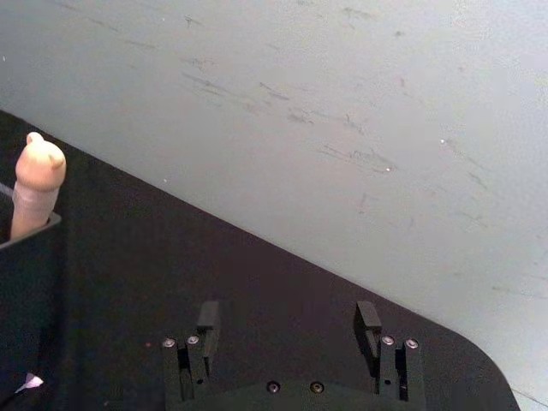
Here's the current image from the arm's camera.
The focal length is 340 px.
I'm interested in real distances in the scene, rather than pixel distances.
<question>How far would I have to move to get from the point at <278, 47> to the point at <332, 147> in a straight line?</question>
<answer>5.0 inches</answer>
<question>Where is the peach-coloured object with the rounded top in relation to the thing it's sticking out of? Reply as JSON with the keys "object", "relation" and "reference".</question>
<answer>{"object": "peach-coloured object with a rounded top", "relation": "in", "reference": "black container"}</answer>
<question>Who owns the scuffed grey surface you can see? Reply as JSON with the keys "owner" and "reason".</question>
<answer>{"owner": null, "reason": "I can't tell who owns it from the photo"}</answer>
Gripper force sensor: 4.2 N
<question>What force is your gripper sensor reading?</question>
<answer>4.2 N</answer>
<question>Which has the larger depth value, the point at <38, 171> or the point at <332, 147>?</question>
<answer>the point at <332, 147></answer>
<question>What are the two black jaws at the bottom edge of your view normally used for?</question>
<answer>Gripping and holding objects</answer>
